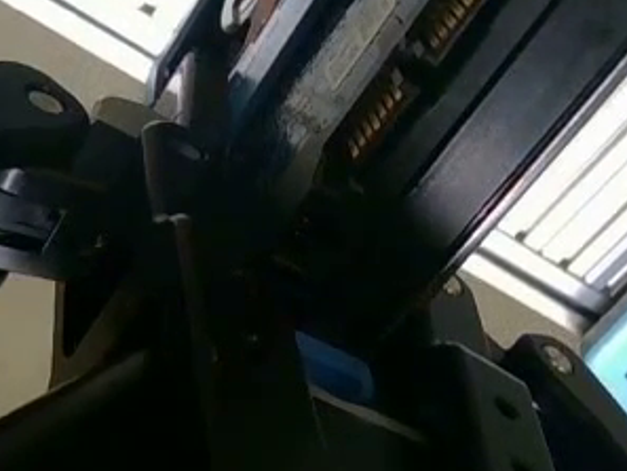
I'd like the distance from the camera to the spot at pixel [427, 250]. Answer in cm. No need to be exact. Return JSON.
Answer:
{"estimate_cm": 11}
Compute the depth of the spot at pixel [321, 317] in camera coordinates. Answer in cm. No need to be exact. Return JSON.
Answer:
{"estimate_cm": 12}
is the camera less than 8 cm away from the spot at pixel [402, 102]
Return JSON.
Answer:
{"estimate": false}
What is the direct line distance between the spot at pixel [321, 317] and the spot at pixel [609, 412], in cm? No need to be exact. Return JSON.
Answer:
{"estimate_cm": 4}
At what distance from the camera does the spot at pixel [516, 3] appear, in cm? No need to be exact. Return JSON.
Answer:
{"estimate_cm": 10}
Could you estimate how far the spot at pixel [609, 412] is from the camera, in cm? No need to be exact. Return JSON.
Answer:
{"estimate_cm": 12}
